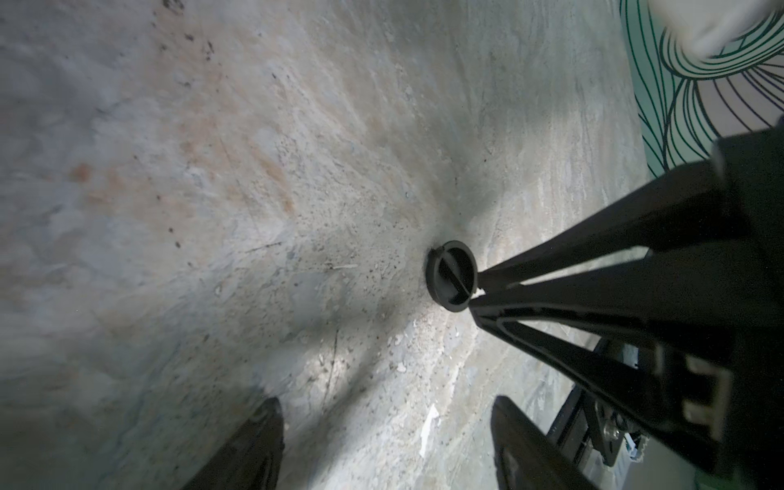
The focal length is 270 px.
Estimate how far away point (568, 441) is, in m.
0.213
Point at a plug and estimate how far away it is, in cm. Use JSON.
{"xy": [452, 275], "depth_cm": 15.1}
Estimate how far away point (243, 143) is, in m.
0.101
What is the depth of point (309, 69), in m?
0.118
